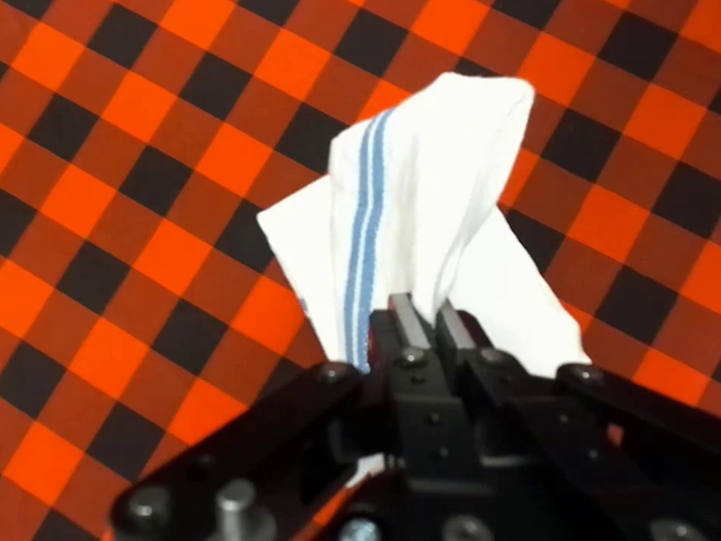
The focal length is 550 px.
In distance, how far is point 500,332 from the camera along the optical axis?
0.37m

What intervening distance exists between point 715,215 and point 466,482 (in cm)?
38.0

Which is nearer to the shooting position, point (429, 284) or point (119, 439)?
point (429, 284)

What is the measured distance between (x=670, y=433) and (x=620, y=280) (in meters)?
0.30

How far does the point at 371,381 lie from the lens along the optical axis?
4.98 inches

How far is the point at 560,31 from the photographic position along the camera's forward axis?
0.40m

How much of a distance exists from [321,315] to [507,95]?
233 mm

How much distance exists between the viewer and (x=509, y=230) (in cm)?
38.2

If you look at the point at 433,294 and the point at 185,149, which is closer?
the point at 433,294

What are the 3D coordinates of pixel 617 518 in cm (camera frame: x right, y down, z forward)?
(3.5, 3.4, 7.8)

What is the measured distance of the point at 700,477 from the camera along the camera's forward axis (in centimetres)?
10.7

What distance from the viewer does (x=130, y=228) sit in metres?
0.38

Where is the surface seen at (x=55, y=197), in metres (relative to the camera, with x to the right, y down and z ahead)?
(-0.220, -0.053, 0.383)

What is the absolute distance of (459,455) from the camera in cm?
9.1

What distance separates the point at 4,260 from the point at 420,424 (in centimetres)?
38.7

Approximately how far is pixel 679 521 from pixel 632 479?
0.033 ft

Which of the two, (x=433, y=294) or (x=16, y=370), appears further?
(x=16, y=370)

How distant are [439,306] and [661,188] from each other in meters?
0.30

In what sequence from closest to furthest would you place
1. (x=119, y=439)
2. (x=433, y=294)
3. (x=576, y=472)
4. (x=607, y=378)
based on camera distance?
(x=576, y=472)
(x=607, y=378)
(x=433, y=294)
(x=119, y=439)

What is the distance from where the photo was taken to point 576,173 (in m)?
0.39

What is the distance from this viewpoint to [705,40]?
1.317 ft

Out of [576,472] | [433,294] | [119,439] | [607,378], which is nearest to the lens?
[576,472]

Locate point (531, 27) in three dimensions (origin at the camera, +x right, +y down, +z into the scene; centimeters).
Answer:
(12.0, -17.2, 40.2)
